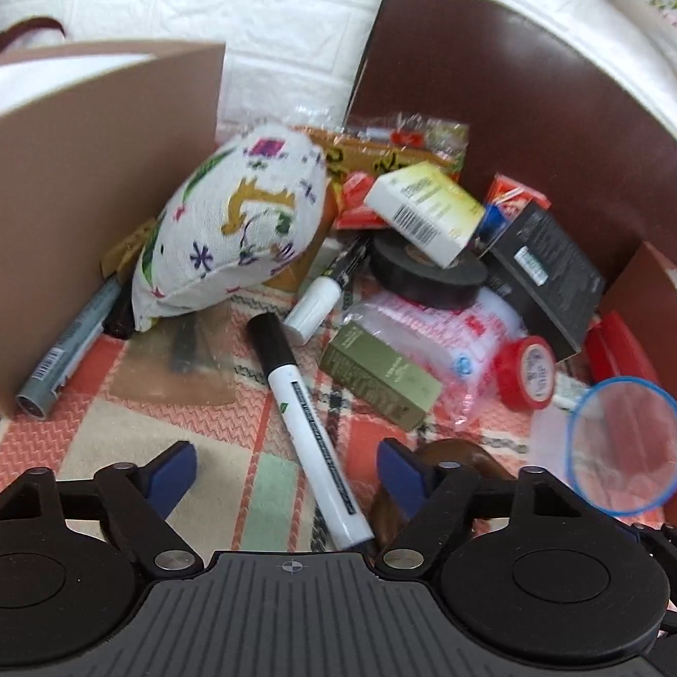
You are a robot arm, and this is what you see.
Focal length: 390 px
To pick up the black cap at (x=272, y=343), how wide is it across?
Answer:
It measures about 17 mm.
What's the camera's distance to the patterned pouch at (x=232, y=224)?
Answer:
Depth: 126 mm.
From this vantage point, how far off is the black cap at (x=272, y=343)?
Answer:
About 195 mm.
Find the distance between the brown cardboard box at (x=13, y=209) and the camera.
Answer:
106 mm, roughly.
